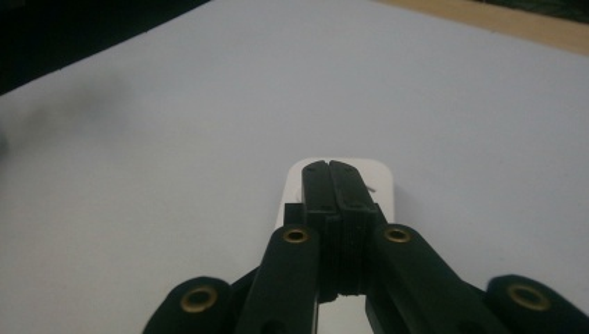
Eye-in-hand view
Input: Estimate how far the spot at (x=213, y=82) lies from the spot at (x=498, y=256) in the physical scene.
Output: Straight line: 12.2 in.
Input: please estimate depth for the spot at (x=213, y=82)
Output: 13.6 in from the camera.
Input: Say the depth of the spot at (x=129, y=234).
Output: It's roughly 8.9 in from the lens.
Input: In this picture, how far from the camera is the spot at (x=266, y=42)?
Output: It's about 15.3 in away.
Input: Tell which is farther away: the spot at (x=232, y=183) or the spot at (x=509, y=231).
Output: I'd go with the spot at (x=232, y=183).
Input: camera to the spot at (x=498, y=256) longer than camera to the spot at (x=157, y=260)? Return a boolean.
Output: false
